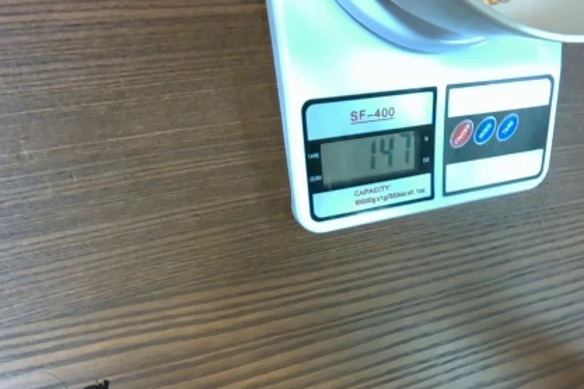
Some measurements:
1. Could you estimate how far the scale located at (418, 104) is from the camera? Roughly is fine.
21 centimeters
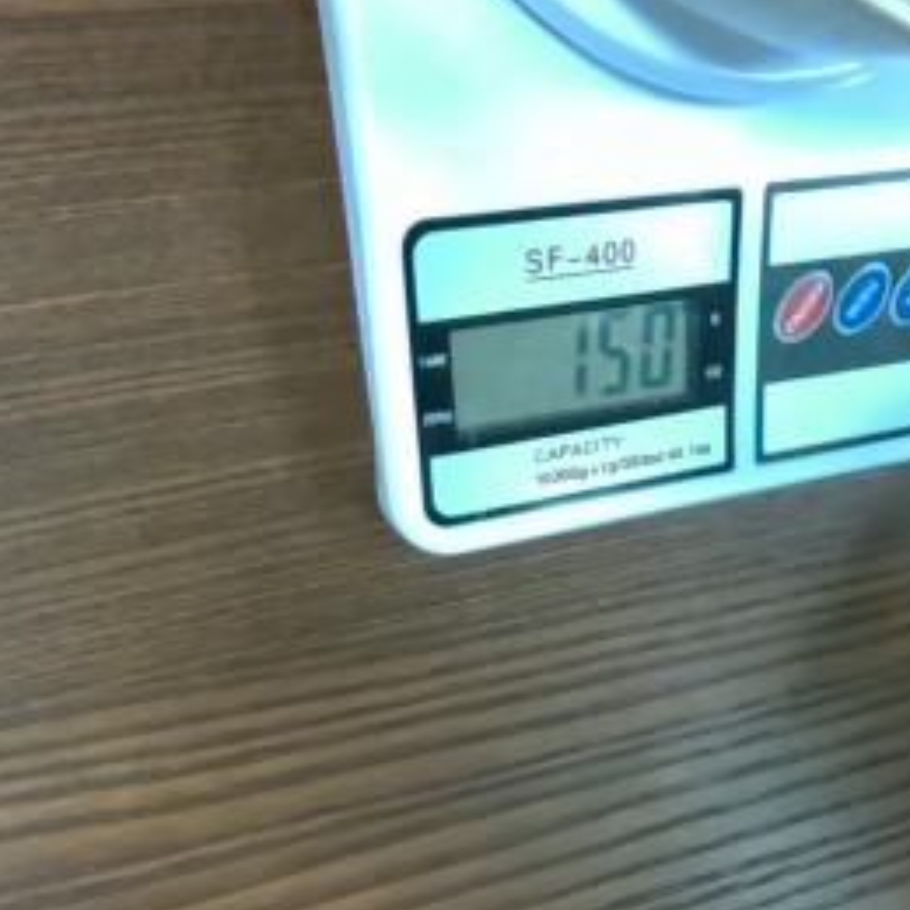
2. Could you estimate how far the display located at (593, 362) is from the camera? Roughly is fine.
21 centimeters
